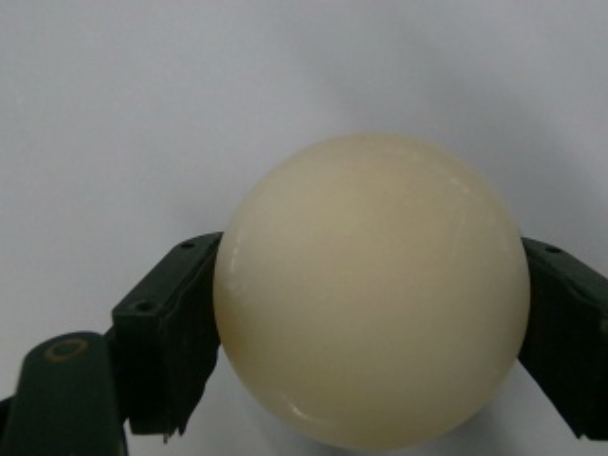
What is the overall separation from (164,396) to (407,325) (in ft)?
0.141

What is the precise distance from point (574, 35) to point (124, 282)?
153 millimetres

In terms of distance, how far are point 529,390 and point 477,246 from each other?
2.41 inches

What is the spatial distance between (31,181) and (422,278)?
0.122 meters

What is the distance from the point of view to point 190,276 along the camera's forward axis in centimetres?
7.8

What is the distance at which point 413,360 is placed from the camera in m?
0.074

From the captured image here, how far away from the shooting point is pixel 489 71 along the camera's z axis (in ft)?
0.394

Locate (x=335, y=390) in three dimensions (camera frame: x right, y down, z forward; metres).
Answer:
(0.006, 0.030, 0.076)

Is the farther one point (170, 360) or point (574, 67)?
point (574, 67)

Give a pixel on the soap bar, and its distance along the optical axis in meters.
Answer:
[373,289], 0.075 meters

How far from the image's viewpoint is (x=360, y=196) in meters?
0.077

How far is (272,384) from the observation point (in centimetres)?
7.8

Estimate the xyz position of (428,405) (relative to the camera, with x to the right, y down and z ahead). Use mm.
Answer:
(23, 33, 75)

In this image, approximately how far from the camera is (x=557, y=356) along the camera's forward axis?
0.244 feet

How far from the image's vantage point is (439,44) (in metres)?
0.122

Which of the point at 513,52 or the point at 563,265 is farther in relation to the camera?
the point at 513,52

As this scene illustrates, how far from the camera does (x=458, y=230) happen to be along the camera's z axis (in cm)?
7.6
